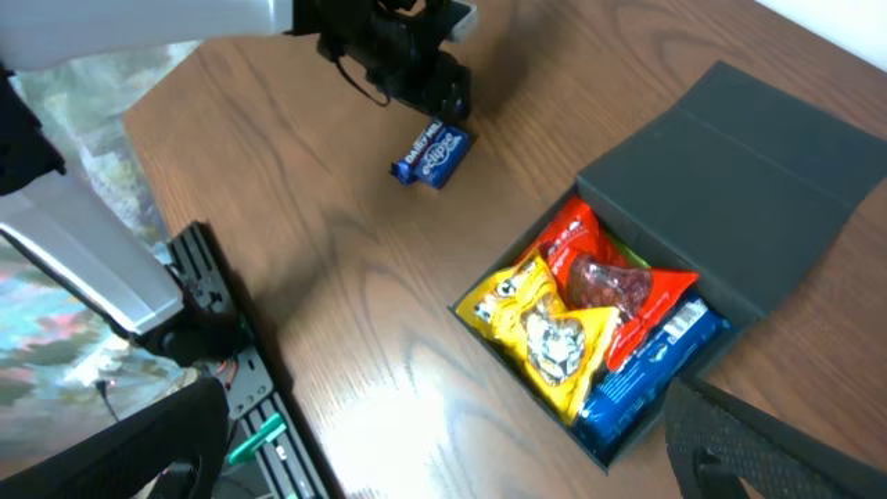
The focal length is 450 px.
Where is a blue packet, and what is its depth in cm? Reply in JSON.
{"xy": [629, 388], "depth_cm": 39.8}
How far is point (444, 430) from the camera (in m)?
0.490
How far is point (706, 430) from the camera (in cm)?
7.7
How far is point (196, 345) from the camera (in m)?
0.503
